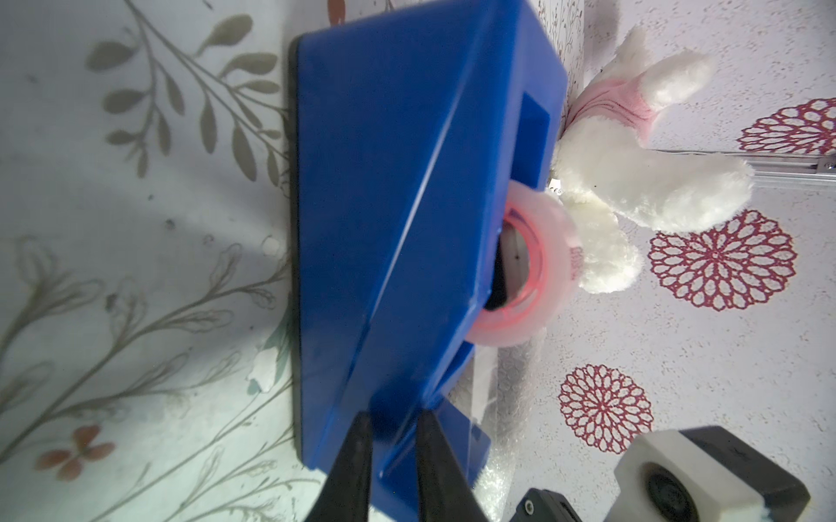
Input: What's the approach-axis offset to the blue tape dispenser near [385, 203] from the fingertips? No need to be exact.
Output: 1 centimeter
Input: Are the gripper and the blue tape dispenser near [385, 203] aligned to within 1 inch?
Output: no
